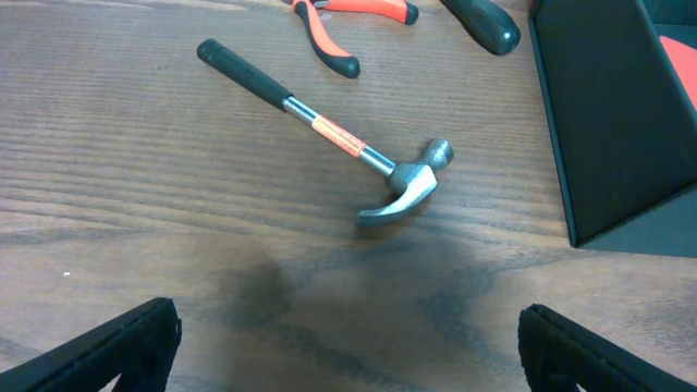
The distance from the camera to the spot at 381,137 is 213 mm.
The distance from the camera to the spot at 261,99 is 227 mm.
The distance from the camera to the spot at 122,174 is 203 mm.
